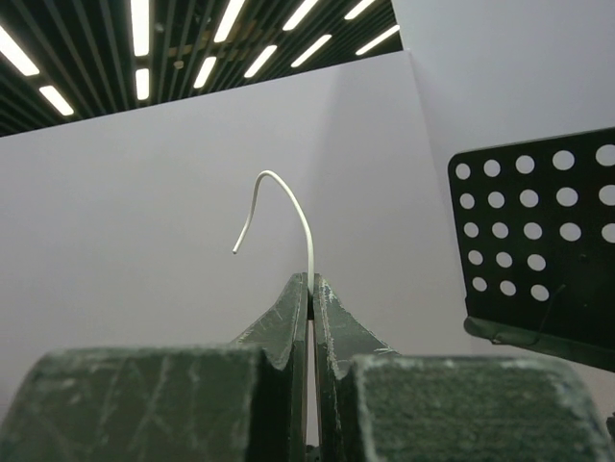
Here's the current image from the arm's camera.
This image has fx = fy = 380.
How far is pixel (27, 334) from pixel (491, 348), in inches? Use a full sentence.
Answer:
From pixel (27, 334) to pixel (491, 348) it is 41.0 inches.
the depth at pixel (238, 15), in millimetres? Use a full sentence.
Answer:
Relative to the camera, pixel (238, 15) sits at a depth of 3281 millimetres.
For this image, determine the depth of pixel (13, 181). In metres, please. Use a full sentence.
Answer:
In camera coordinates, pixel (13, 181) has a depth of 0.619 metres.
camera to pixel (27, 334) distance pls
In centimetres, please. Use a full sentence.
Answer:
Pixel (27, 334) sits 64.3 centimetres from the camera.
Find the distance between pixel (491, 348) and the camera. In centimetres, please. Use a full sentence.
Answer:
Pixel (491, 348) has a depth from the camera of 100.6 centimetres.
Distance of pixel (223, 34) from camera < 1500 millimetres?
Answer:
nope
